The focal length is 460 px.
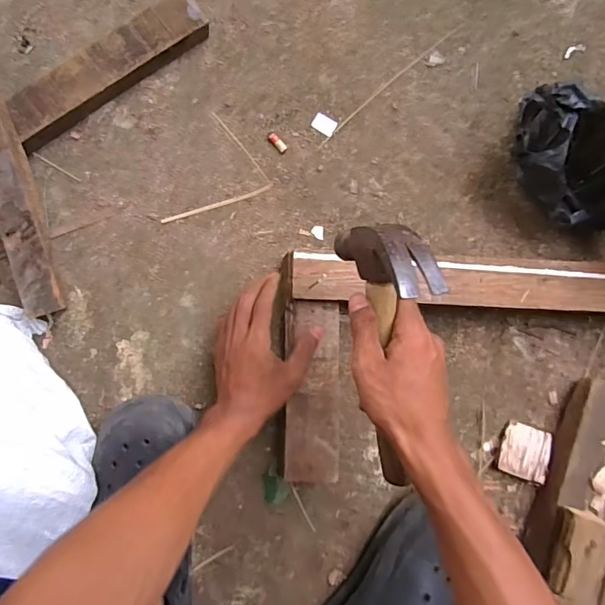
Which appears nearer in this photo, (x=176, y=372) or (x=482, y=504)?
(x=482, y=504)

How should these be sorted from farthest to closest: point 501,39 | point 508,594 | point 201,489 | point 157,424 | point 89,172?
point 501,39 > point 89,172 > point 157,424 > point 201,489 > point 508,594

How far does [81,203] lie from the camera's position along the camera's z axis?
1.761 feet

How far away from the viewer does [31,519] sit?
43.4 centimetres

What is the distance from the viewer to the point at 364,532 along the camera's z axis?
0.598 metres

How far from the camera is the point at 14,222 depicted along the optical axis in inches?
18.01

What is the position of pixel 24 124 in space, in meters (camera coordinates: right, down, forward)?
(-0.331, -0.212, 0.490)

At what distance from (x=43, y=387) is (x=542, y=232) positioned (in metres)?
0.635

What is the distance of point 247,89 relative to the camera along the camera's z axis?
0.570 m

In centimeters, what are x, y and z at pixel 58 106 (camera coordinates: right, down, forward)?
(-29.4, -23.6, 49.7)

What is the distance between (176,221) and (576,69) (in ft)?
1.877

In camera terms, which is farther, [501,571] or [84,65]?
[84,65]

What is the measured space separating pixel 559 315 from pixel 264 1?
0.561 metres

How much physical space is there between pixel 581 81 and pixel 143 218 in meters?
0.605

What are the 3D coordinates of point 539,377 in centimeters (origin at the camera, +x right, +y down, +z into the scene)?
(29.2, 8.6, 63.9)

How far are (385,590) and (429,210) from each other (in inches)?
16.81

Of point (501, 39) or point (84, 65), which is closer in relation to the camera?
point (84, 65)

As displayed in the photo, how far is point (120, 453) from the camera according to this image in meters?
0.483

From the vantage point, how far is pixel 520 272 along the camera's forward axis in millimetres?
569

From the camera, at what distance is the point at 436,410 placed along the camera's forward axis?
0.365 meters

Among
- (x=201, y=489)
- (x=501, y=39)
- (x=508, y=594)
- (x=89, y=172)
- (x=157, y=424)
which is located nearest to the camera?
(x=508, y=594)

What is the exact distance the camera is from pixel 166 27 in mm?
509

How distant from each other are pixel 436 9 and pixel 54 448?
713 millimetres
